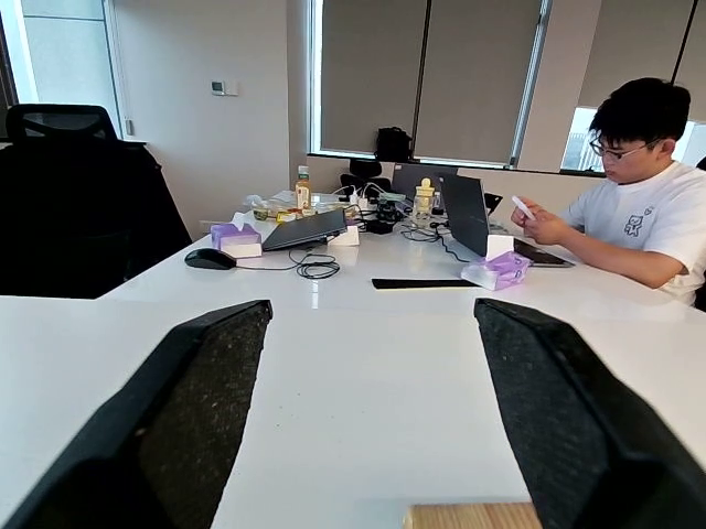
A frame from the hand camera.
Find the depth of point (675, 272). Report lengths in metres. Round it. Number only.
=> 0.86
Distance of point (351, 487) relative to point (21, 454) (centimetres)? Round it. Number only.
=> 28
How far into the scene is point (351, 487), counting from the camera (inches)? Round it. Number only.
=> 11
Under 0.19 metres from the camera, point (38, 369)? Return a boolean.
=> False
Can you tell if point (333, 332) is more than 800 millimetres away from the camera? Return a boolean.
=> False
